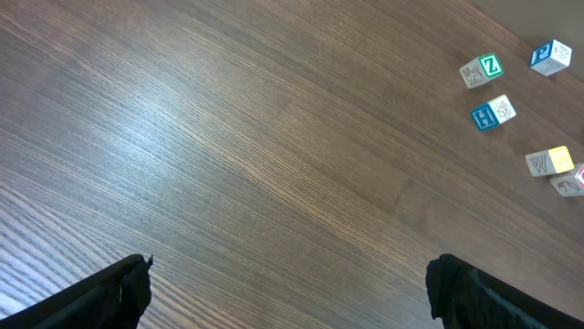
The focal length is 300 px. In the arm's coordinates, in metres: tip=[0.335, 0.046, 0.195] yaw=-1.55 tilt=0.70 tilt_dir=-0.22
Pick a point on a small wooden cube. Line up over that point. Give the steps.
Small wooden cube: at (550, 161)
Where the gripper would land: (250, 243)
Error right in the picture ~ 0.360 m
Error up in the picture ~ 0.098 m
Picture right, in the arm's axes = (cos(yaw), sin(yaw)) = (cos(-1.55), sin(-1.55)) = (0.021, -1.000)
Picture up, in the arm's axes = (-sin(yaw), cos(yaw)) = (1.000, 0.021)
Move = error right * picture right + error up * picture up = 0.360 * (0.021, -1.000) + 0.098 * (1.000, 0.021) = (0.106, -0.358) m
Target = tip + move = (0.335, 0.046) + (0.106, -0.358) = (0.441, -0.312) m
Length of the move = sqrt(0.106**2 + (-0.358)**2) = 0.373 m
Lined up before moving (within 0.02 m)? 0.373 >= 0.02, so no
